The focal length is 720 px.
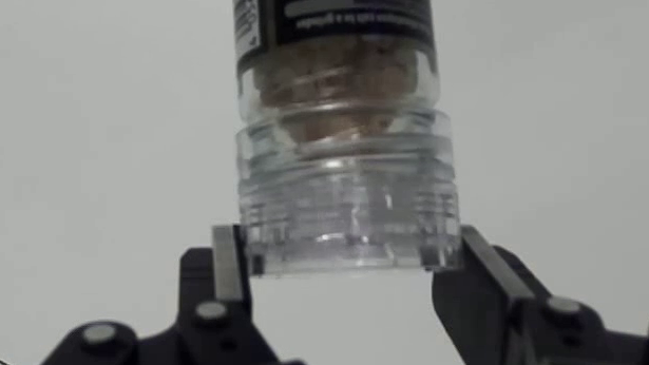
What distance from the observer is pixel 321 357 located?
0.41m

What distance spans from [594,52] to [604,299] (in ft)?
0.50

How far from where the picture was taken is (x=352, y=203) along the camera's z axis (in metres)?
0.14

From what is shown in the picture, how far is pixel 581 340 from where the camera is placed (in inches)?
4.78

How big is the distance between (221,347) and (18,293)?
0.30 m

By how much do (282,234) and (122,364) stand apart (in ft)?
0.15

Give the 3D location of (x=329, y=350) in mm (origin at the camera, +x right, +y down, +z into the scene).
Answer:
(2, 93, 404)

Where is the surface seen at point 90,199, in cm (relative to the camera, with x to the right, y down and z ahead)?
(-10.5, 0.8, 31.3)

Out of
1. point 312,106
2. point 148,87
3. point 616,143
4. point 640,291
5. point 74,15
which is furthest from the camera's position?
point 640,291

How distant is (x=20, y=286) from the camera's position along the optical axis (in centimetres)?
36.4

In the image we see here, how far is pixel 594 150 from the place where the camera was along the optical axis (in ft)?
0.97

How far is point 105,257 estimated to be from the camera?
34.5 centimetres

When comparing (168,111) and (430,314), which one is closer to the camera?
(168,111)

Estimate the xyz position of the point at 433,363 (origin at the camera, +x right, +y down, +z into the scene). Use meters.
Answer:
(0.058, 0.099, 0.412)

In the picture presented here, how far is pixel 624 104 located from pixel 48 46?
8.18 inches

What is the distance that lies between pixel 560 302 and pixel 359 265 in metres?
0.04

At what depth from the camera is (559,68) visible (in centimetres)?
26.5

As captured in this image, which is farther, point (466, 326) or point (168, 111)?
point (168, 111)

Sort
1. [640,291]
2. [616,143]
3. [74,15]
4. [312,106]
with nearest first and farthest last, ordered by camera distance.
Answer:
[312,106] < [74,15] < [616,143] < [640,291]

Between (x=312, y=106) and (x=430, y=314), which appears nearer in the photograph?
(x=312, y=106)

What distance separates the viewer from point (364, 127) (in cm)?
14.5

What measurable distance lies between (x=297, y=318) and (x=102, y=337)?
0.28 metres

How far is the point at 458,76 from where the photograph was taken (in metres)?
0.27
